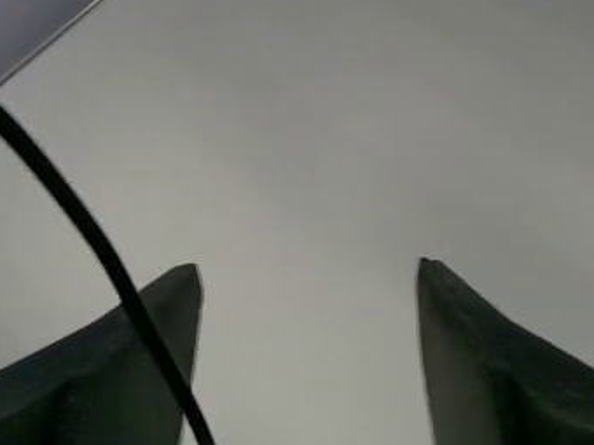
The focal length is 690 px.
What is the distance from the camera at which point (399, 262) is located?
1.401ft

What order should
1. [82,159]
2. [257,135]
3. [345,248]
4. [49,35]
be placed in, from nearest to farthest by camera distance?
[345,248], [257,135], [82,159], [49,35]

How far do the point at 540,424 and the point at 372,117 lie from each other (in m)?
0.43

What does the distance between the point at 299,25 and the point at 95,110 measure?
188mm

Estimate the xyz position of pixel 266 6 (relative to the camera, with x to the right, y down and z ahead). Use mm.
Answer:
(-26, -186, 585)

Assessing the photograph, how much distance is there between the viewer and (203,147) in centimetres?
52.9

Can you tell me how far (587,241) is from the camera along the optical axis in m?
0.39

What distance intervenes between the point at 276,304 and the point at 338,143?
12.4cm

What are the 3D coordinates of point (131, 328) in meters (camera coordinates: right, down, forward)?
(-0.025, 0.016, 0.108)

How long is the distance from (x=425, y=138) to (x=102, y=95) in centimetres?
29.2

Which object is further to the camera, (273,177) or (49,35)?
(49,35)

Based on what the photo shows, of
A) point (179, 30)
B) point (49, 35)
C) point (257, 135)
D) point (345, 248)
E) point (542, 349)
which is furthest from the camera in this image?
point (49, 35)

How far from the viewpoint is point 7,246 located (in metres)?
0.54

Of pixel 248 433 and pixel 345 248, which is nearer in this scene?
pixel 248 433

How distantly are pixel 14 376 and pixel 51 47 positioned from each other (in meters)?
0.62

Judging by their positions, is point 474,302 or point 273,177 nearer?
point 474,302

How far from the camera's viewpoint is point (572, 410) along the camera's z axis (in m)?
0.07

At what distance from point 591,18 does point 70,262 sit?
413mm

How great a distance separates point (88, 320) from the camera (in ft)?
1.58

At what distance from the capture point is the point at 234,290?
45.6 centimetres

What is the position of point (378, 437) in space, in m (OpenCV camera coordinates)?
(0.045, 0.117, 0.380)

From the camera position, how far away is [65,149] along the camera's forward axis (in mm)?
577

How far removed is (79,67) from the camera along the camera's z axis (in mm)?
626
